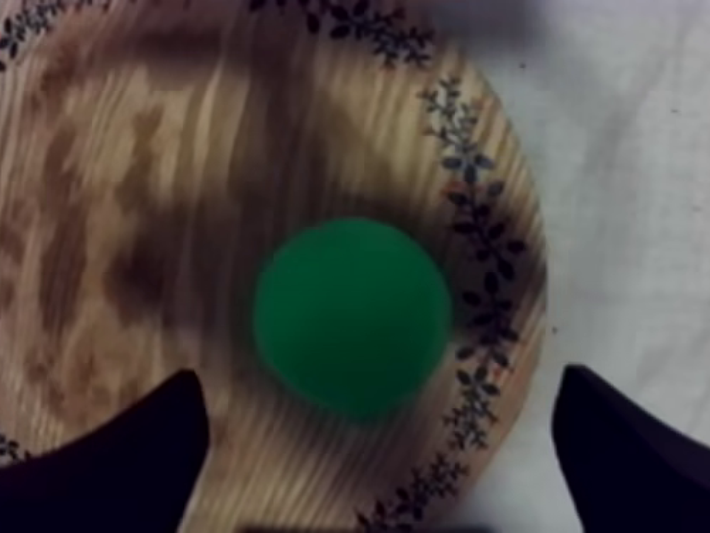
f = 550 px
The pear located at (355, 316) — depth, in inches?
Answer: I'd estimate 6.4 inches.
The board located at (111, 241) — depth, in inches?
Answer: I'd estimate 8.0 inches.
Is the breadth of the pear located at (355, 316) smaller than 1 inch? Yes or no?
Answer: No.
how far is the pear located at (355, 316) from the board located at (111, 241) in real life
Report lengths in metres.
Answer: Straight line: 0.117 metres.
